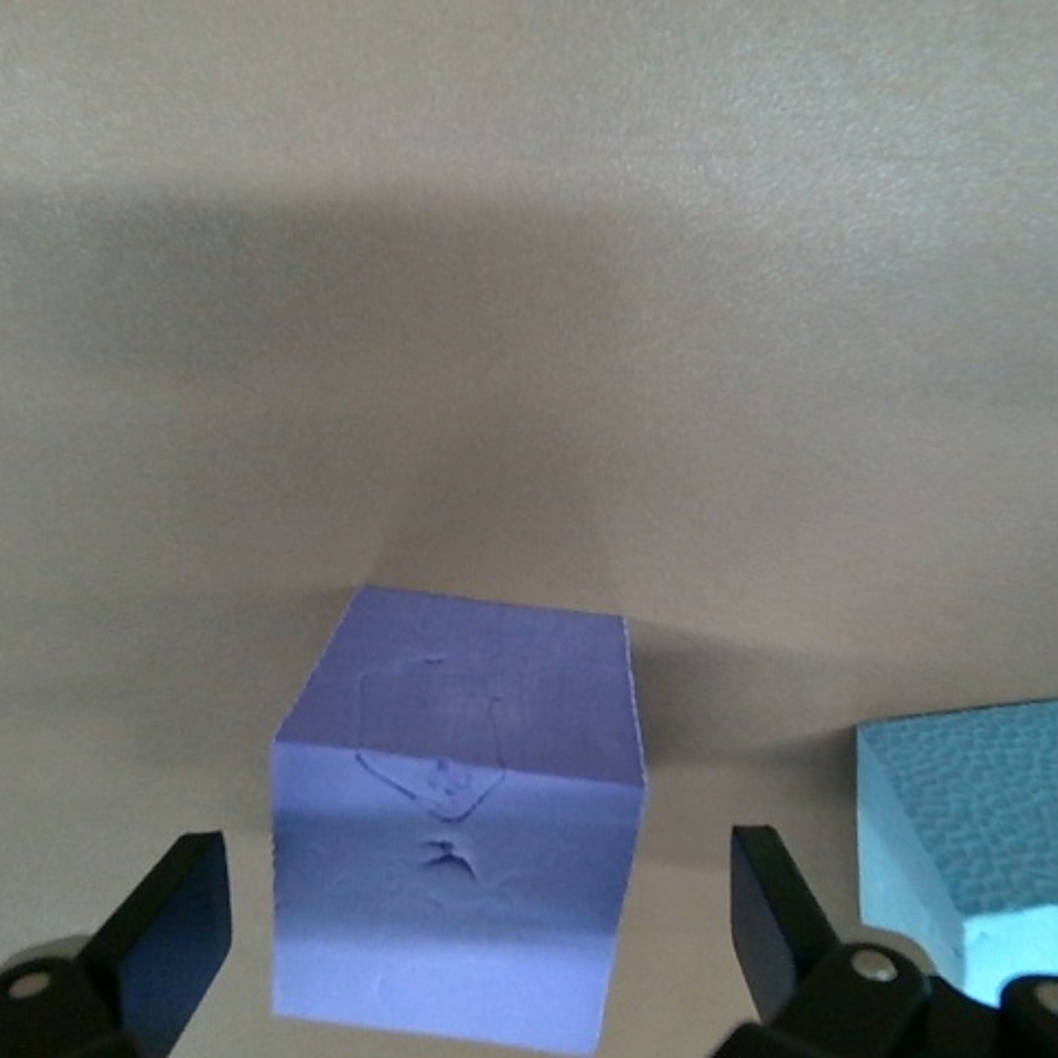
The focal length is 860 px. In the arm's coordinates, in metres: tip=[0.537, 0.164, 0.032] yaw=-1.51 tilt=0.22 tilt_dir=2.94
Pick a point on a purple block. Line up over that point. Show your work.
Purple block: at (455, 805)
Where the gripper would land: (480, 842)
Error right in the picture ≈ 0.000 m
Error up in the picture ≈ 0.026 m
Picture right, in the arm's axes = (cos(yaw), sin(yaw)) = (cos(-1.51), sin(-1.51)) = (0.061, -0.998)
Picture up, in the arm's axes = (-sin(yaw), cos(yaw)) = (0.998, 0.061)
Move = error right × picture right + error up × picture up = 0.000 × (0.061, -0.998) + 0.026 × (0.998, 0.061) = (0.026, 0.002) m
New position = tip + move = (0.537, 0.164) + (0.026, 0.002) = (0.563, 0.166) m
Distance to move = √(0.026² + 0.002²) = 0.026 m
Lined up before moving (within 0.02 m)? 0.026 ≥ 0.02, so no
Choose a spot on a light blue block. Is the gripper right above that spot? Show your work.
Light blue block: at (1039, 827)
Where the gripper would land: (480, 842)
Error right in the picture ≈ 0.106 m
Error up in the picture ≈ 0.004 m
Picture right, in the arm's axes = (cos(yaw), sin(yaw)) = (cos(-1.51), sin(-1.51)) = (0.061, -0.998)
Picture up, in the arm's axes = (-sin(yaw), cos(yaw)) = (0.998, 0.061)
Move = error right × picture right + error up × picture up = 0.106 × (0.061, -0.998) + 0.004 × (0.998, 0.061) = (0.010, -0.106) m
New position = tip + move = (0.537, 0.164) + (0.010, -0.106) = (0.547, 0.058) m
Distance to move = √(0.010² + (-0.106)²) = 0.106 m
Lined up (within 0.02 m)? 0.106 ≥ 0.02, so no
